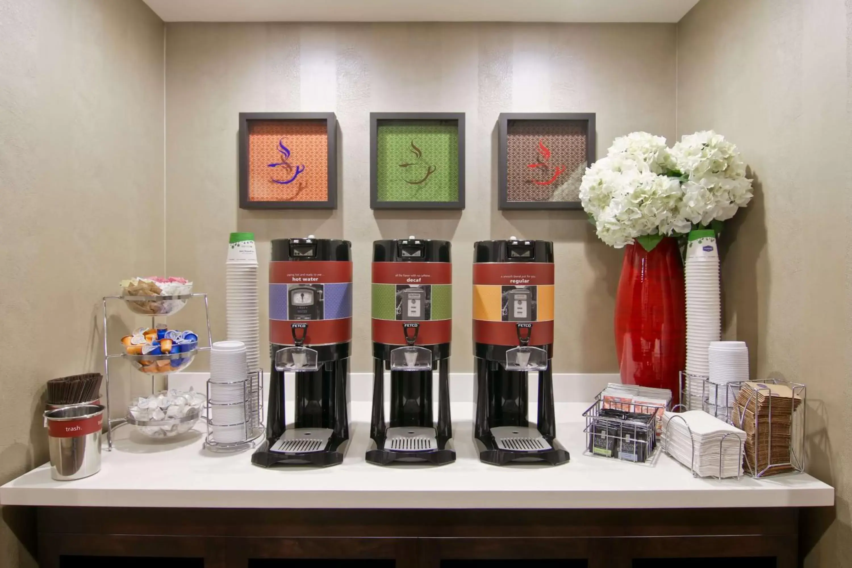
Q: What's the depth of the tiered serving stand located at (154,358) in this frame, in m? Answer in a sentence.
A: In this image, the depth of the tiered serving stand located at (154,358) is roughly 1.39 m.
Q: What's the depth of the dispenser lid located at (310,250) in this frame, in m? Answer in a sentence.
A: In this image, the depth of the dispenser lid located at (310,250) is roughly 1.32 m.
Q: What's the depth of the spot at (681,195) in this frame, in m? Answer in a sentence.
A: In this image, the depth of the spot at (681,195) is roughly 1.45 m.
